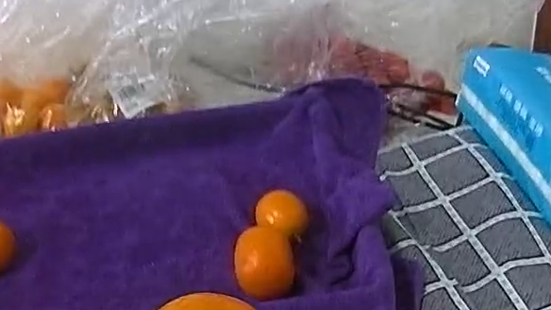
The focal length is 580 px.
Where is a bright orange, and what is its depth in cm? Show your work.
Location: (261, 255)
Edge pixels: (234, 263), (293, 263)
Size in pixels = 293 − 234 = 59 px
Real size ≈ 3.2 cm
Distance = focal length × real size / size in pixels = 580 × 3.2 / 59 = 31.5 cm
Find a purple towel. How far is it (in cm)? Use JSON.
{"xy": [125, 216], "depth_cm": 40.1}
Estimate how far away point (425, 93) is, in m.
0.468
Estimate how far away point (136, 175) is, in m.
0.439
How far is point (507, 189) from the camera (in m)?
0.358
